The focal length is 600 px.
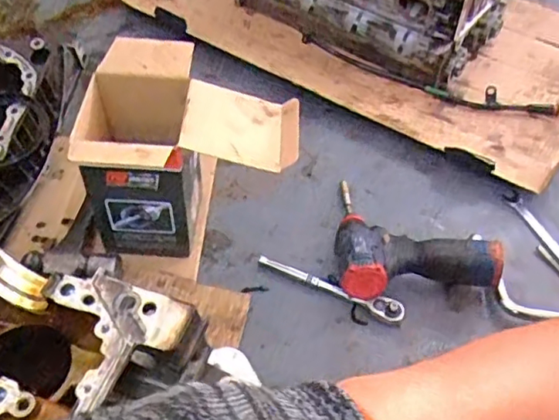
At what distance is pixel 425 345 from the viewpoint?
2.390ft

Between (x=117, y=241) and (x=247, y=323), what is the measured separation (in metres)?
0.201

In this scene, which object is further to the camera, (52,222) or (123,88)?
(52,222)

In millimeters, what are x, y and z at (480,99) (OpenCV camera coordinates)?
(359, -198, 1063)

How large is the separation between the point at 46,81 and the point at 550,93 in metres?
0.809

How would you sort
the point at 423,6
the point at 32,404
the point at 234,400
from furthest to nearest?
the point at 423,6 → the point at 32,404 → the point at 234,400

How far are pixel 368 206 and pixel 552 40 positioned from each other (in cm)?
58.2

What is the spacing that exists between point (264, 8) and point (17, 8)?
489 millimetres

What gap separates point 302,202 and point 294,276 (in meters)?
0.134

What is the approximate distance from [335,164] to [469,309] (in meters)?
0.298

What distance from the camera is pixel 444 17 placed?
38.75 inches

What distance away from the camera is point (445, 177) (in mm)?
884

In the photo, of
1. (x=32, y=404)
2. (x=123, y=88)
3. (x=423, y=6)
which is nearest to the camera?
(x=32, y=404)

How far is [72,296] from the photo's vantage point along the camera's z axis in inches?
18.95

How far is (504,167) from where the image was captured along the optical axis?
878mm

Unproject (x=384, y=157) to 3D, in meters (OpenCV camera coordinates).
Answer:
(0.162, -0.082, 0.922)

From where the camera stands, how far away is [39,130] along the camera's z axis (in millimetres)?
804

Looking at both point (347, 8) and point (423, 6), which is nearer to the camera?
point (423, 6)

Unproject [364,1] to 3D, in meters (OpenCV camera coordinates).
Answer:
(0.149, -0.362, 1.037)

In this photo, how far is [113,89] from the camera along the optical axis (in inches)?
28.34

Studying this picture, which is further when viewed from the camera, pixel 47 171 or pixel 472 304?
pixel 47 171

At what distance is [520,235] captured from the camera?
2.729ft

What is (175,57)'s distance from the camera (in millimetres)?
704
